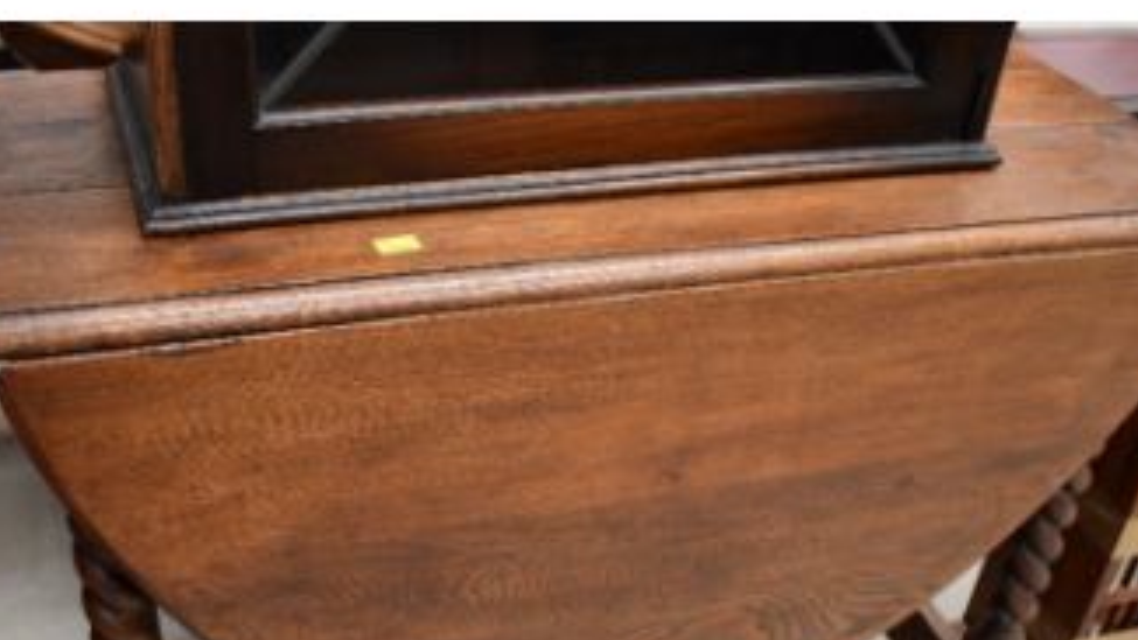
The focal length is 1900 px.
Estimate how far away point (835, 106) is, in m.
1.533
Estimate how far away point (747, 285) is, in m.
1.457
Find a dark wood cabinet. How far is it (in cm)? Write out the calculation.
Pixel: (533, 113)
Endpoints: (127, 127), (989, 92)
Size in the image = √((989 - 127)² + (127 - 92)²) = 863 px
Real size ≈ 66.1 cm
Depth = focal length · real size / size in the image = 1900 · 66.1 / 863 = 145.5 cm
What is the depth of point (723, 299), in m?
1.457
